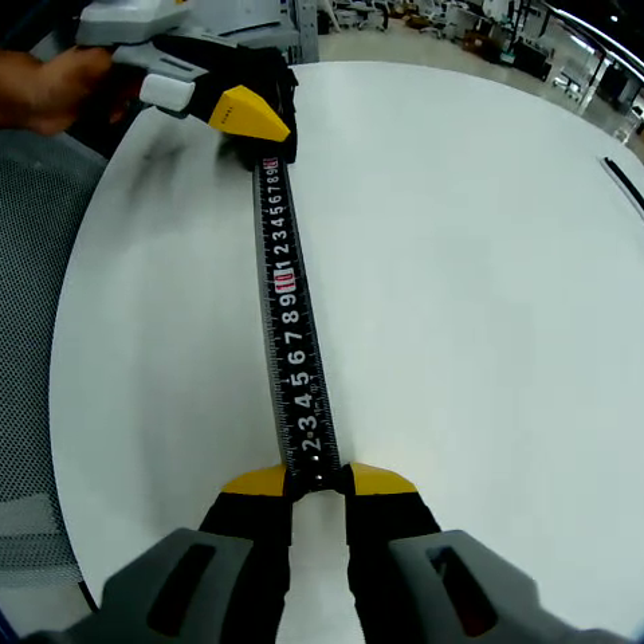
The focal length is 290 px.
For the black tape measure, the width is 0.8 inches.
